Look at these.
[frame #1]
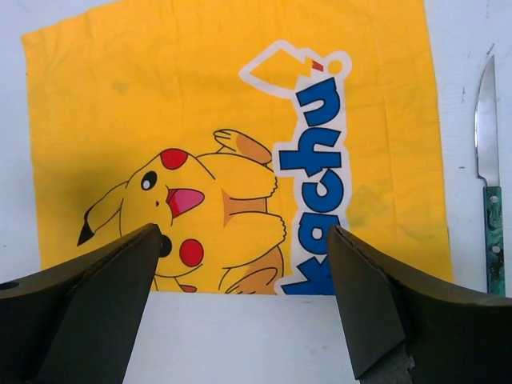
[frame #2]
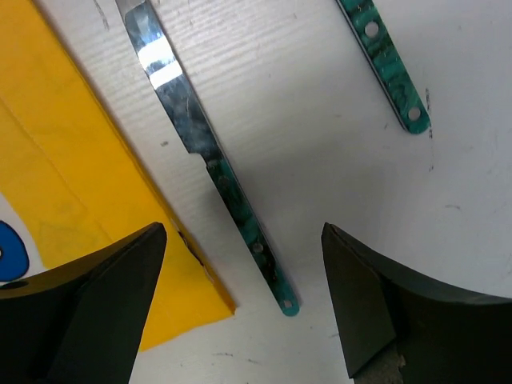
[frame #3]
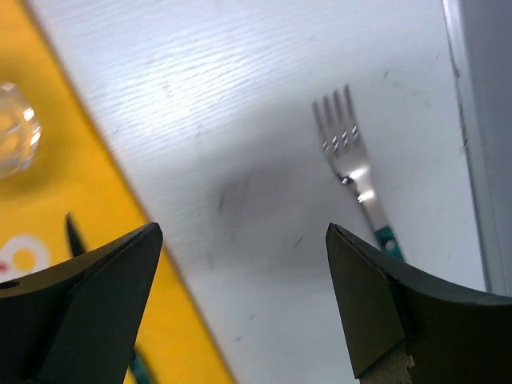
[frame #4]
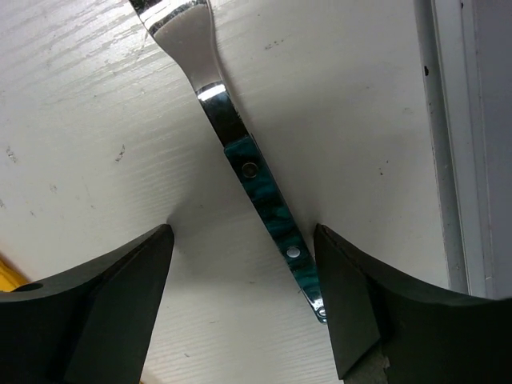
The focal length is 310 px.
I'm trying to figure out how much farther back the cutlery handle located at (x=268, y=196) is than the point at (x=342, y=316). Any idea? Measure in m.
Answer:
0.036 m
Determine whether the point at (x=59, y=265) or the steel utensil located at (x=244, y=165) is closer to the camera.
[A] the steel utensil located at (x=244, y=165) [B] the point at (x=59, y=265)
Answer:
[A]
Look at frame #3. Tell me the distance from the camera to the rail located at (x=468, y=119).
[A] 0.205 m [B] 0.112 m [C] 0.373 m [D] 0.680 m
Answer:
[A]
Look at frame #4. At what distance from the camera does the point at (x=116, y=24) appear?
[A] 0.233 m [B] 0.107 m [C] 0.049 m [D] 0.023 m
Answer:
[B]
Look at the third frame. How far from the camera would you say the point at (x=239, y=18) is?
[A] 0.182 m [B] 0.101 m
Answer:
[A]
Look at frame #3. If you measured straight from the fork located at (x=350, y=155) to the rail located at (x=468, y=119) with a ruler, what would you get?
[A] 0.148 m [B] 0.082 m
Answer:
[B]
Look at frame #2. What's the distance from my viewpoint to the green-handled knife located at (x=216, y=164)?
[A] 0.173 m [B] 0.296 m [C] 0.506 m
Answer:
[A]
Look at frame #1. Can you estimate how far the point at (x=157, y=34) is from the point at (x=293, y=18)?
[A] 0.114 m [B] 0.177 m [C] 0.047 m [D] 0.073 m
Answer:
[B]
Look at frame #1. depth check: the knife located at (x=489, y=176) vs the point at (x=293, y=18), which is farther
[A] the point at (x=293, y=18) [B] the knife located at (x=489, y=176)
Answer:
[A]
